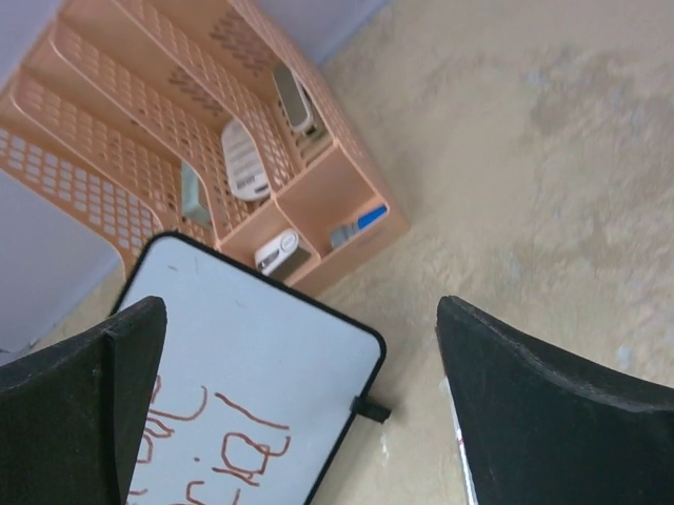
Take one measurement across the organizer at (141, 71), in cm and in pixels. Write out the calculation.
Physical size ≈ 41.5 cm
Edges: (49, 25), (355, 266)
Apparent size = √((355 - 49)² + (266 - 25)²) = 390 px
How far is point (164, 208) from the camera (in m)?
0.604
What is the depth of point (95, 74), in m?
0.496
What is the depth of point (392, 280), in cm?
43.1
